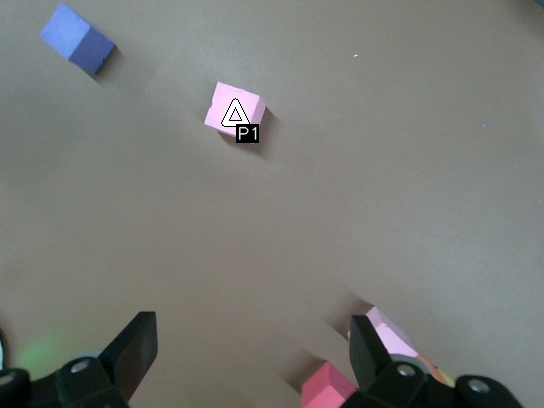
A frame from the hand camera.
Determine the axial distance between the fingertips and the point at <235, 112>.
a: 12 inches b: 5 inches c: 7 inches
a
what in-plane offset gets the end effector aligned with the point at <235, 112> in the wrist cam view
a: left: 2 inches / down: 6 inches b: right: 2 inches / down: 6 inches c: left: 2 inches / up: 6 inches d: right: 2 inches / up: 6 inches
c
